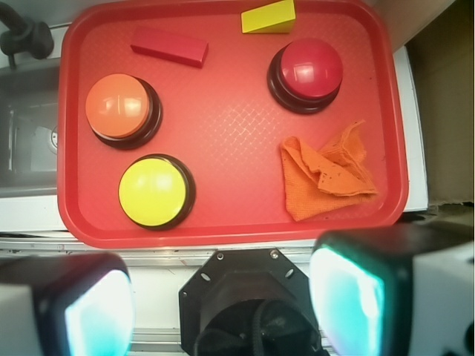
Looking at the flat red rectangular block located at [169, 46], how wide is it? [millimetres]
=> About 34 mm.
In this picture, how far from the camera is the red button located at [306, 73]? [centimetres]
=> About 26.7 cm.
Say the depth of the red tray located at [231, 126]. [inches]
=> About 11.9 in.
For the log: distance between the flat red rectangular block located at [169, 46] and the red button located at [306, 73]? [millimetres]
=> About 169 mm.
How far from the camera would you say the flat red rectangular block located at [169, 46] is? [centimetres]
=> About 29.7 cm.
